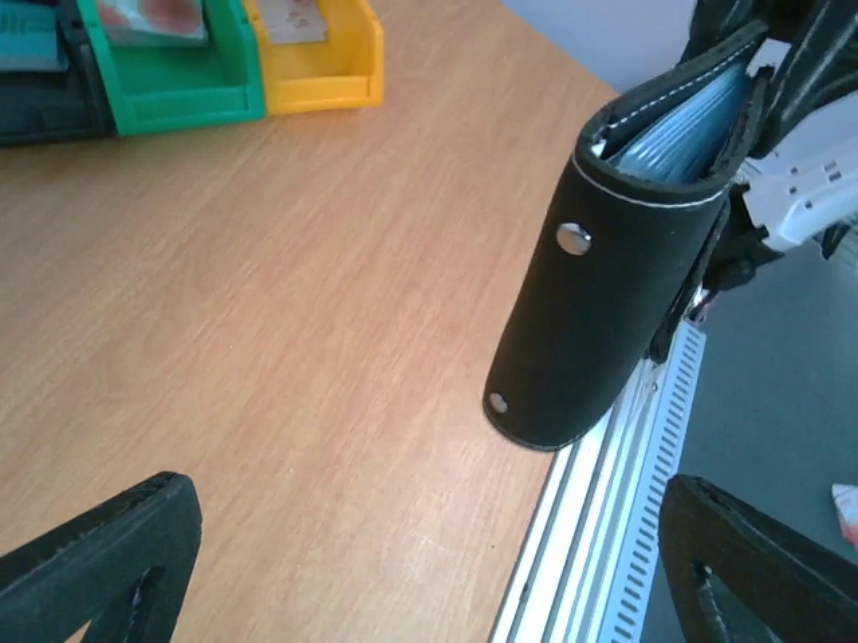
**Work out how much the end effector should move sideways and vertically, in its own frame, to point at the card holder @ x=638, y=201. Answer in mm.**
right: 34 mm / up: 52 mm

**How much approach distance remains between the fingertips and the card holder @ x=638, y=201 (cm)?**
approx. 1.3 cm

